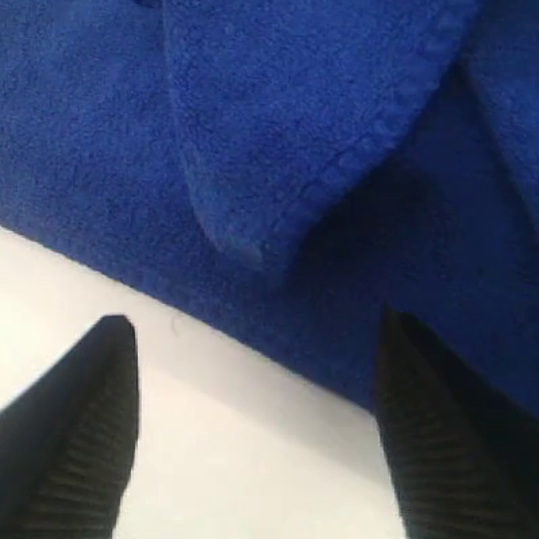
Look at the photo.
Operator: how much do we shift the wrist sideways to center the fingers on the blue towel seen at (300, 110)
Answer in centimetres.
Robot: Right: 0.9 cm.
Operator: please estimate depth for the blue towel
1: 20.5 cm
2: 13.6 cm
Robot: 2
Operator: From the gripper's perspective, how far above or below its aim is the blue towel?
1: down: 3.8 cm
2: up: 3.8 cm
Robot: 2
